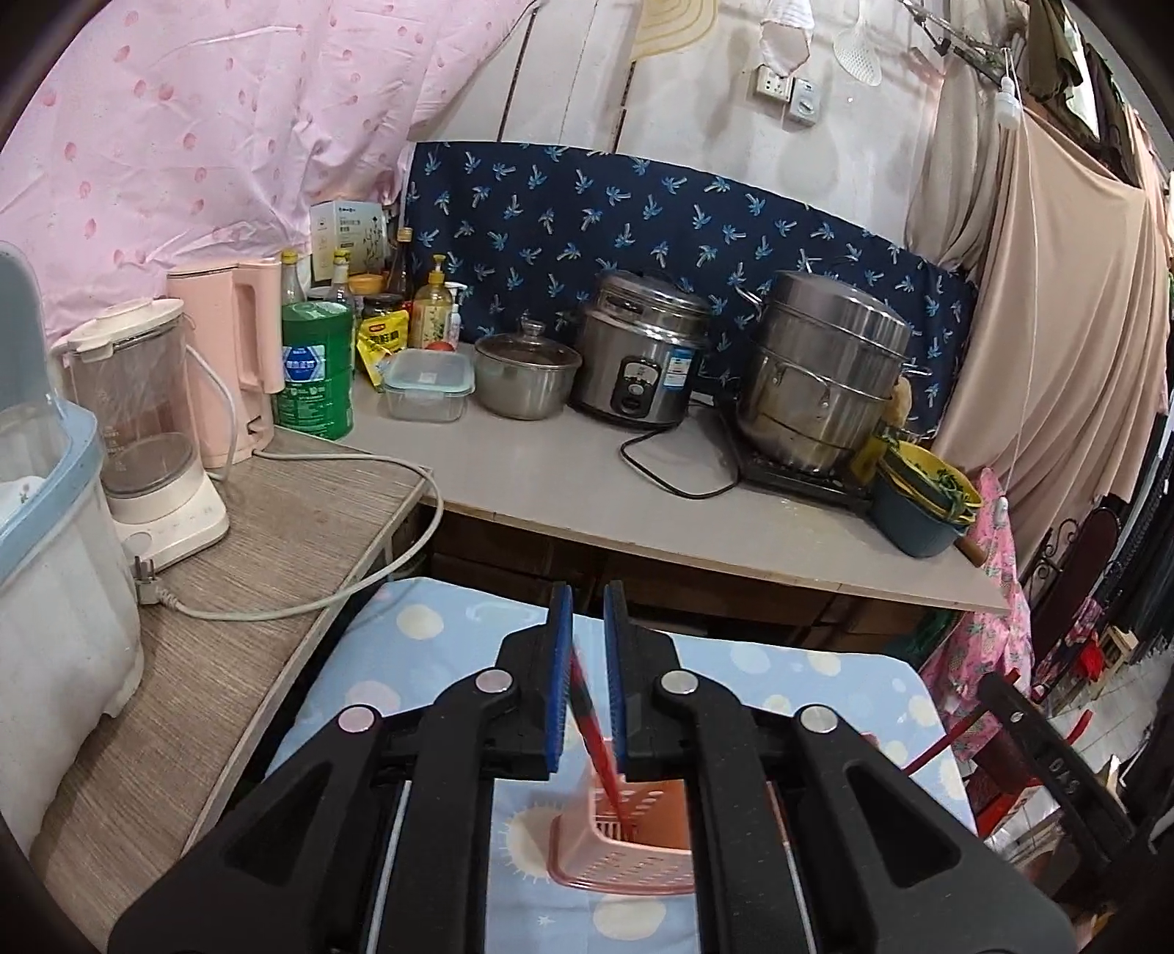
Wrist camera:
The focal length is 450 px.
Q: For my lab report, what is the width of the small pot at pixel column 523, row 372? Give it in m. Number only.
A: 0.17
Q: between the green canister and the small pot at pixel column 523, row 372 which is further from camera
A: small pot
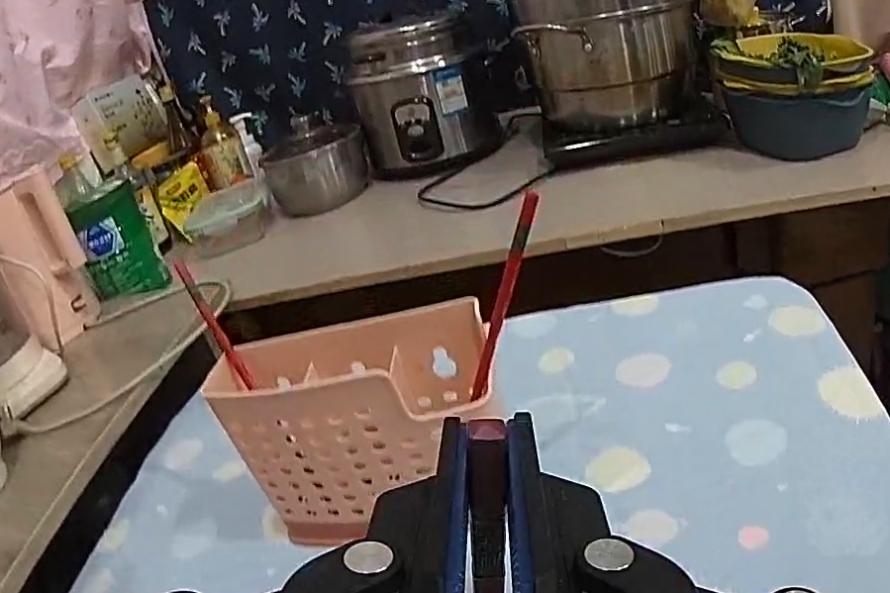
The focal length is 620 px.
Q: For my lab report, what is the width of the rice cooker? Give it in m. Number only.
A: 0.22
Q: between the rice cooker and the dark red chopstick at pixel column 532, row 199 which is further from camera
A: rice cooker
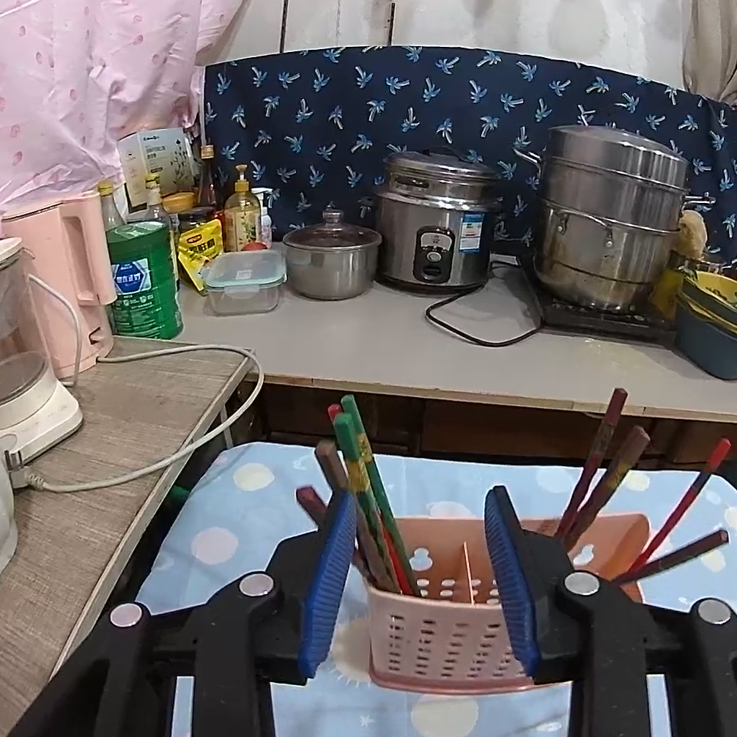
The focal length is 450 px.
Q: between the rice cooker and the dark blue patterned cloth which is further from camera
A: dark blue patterned cloth
